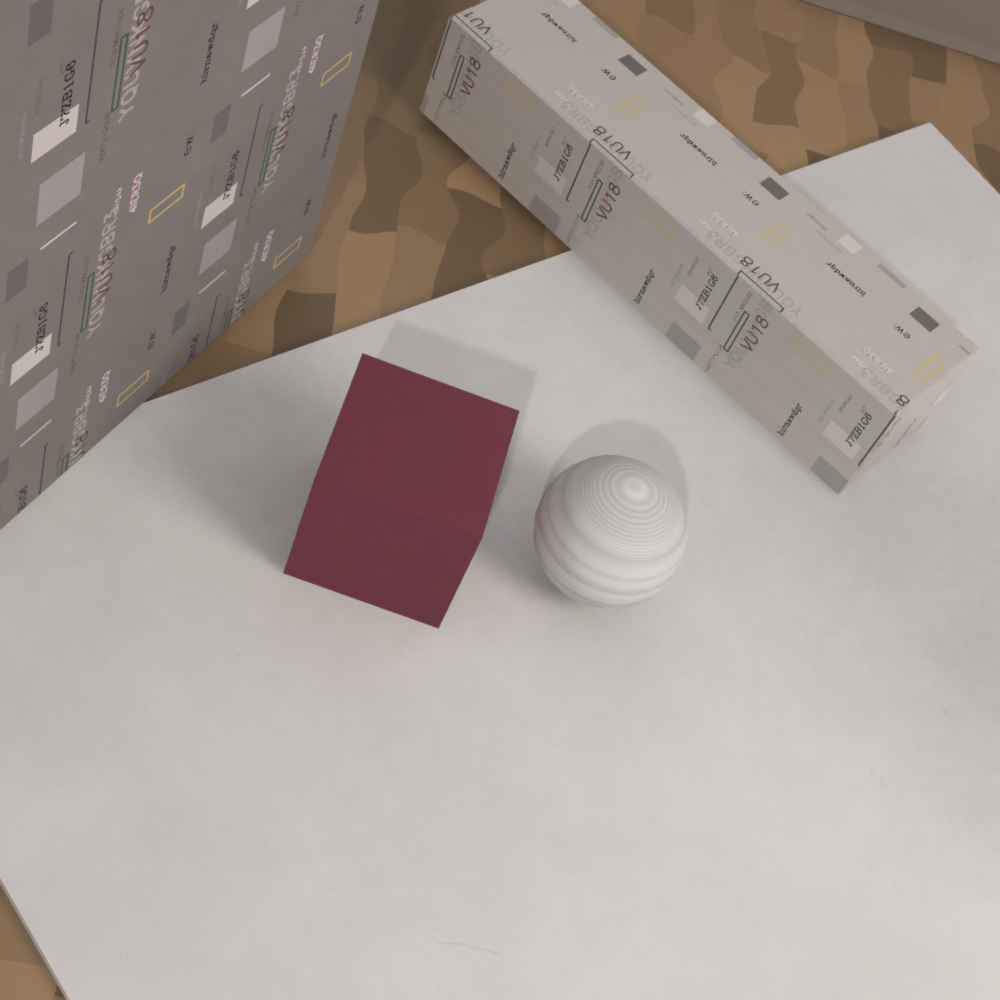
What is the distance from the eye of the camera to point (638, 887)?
0.453m

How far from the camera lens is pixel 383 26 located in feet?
2.052

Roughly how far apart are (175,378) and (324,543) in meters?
0.081

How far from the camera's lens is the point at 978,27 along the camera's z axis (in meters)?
0.702

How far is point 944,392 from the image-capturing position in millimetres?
560

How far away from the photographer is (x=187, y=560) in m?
0.472

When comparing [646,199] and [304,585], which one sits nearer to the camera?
[304,585]

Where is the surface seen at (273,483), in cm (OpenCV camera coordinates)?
(-6.4, -0.5, 49.5)

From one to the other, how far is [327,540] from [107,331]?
0.078 metres

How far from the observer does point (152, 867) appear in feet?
1.379

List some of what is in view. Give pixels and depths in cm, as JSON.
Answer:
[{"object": "cube", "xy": [402, 491], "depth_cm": 44.8}]

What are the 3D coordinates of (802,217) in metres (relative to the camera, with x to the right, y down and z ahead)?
(0.096, -0.090, 0.558)

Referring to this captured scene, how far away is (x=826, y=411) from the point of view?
0.538 m

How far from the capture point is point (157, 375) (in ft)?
1.620

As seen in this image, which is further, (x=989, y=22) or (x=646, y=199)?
(x=989, y=22)

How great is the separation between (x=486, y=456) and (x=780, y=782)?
0.122 m

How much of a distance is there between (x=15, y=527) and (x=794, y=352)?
0.234 metres

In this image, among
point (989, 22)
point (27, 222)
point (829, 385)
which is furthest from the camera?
point (989, 22)
